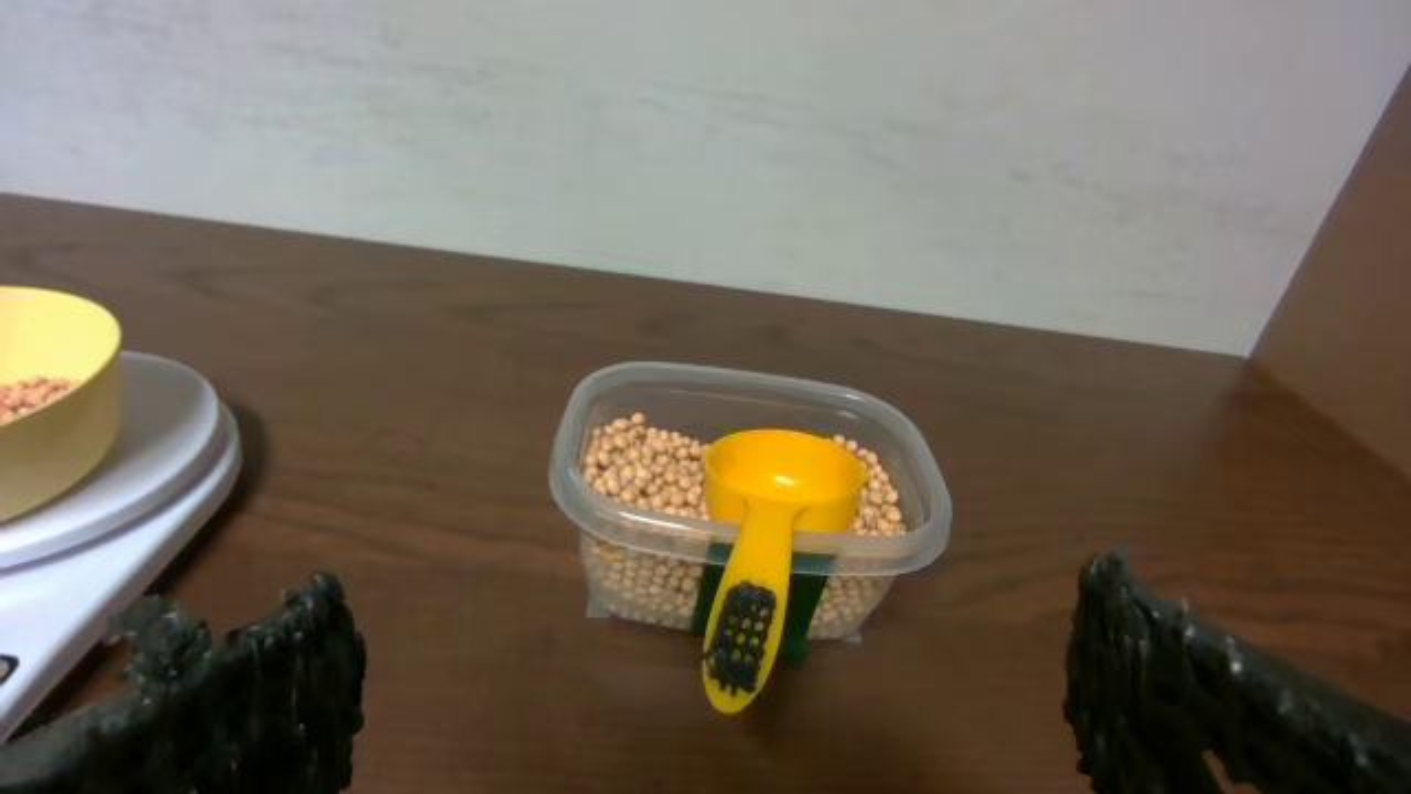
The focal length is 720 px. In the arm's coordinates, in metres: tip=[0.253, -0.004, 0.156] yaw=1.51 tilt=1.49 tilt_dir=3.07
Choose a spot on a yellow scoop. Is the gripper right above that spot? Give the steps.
Yellow scoop: pixel (785, 477)
Where the gripper would land: below the image
Error right in the image ≈ 0.048 m
Error up in the image ≈ 0.181 m
Image right, in the arm's axes = (cos(yaw), sin(yaw)) = (cos(1.51), sin(1.51)) = (0.061, 0.998)
Image up, in the arm's axes = (-sin(yaw), cos(yaw)) = (-0.998, 0.061)
Move = error right × image right + error up × image up = 0.048 × (0.061, 0.998) + 0.181 × (-0.998, 0.061) = (-0.178, 0.059) m
Goal = tip + move = (0.253, -0.004) + (-0.178, 0.059) = (0.075, 0.055) m
Length of the move = √((-0.178)² + 0.059²) = 0.188 m
Lined up (within 0.02 m)? 0.188 ≥ 0.02, so no
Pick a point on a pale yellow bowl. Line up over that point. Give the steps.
Pale yellow bowl: pixel (60, 334)
Where the gripper would land: below the image
Error right in the image ≈ -0.261 m
Error up in the image ≈ 0.204 m
Image right, in the arm's axes = (cos(yaw), sin(yaw)) = (cos(1.51), sin(1.51)) = (0.061, 0.998)
Image up, in the arm's axes = (-sin(yaw), cos(yaw)) = (-0.998, 0.061)
Move = error right × image right + error up × image up = -0.261 × (0.061, 0.998) + 0.204 × (-0.998, 0.061) = (-0.220, -0.248) m
Goal = tip + move = (0.253, -0.004) + (-0.220, -0.248) = (0.033, -0.252) m
Length of the move = √((-0.220)² + (-0.248)²) = 0.332 m
Lined up already (within 0.02 m)? 0.332 ≥ 0.02, so no
